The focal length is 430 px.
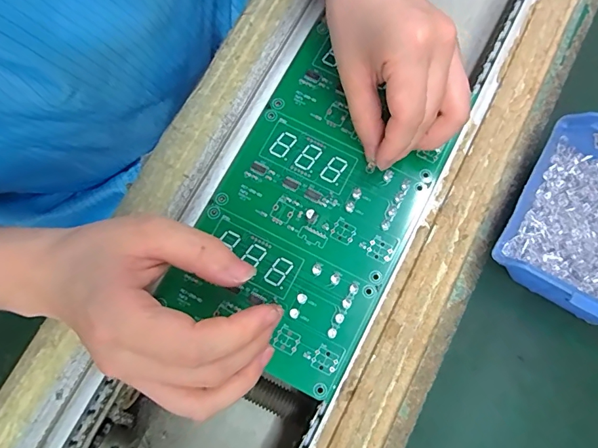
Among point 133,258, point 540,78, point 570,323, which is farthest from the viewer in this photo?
point 540,78

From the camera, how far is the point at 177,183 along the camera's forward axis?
28.4cm

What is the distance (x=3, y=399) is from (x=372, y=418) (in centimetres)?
21.1

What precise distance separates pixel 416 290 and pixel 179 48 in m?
0.227

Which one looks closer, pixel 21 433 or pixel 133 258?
pixel 133 258

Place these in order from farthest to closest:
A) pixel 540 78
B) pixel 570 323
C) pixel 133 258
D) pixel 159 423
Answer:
pixel 159 423
pixel 540 78
pixel 570 323
pixel 133 258

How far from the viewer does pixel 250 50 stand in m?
0.301

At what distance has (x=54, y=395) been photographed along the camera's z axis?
0.849 feet

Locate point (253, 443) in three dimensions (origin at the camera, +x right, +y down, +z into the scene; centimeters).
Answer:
(-3.7, 18.0, 35.4)

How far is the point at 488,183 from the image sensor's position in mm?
270

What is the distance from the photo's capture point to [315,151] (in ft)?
0.960

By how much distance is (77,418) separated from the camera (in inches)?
10.40

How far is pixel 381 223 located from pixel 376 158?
1.67 inches

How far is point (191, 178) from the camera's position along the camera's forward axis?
0.931 feet

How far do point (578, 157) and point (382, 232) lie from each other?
12.8cm

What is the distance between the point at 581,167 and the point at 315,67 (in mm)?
187

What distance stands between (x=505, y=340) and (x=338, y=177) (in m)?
0.146

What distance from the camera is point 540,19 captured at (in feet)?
0.969

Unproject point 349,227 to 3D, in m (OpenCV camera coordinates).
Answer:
(0.034, 0.002, 0.280)

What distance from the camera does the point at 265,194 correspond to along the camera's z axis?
0.288 metres

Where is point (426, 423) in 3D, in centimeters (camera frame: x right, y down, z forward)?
(7.5, 11.7, 24.3)

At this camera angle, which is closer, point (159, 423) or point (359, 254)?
point (359, 254)
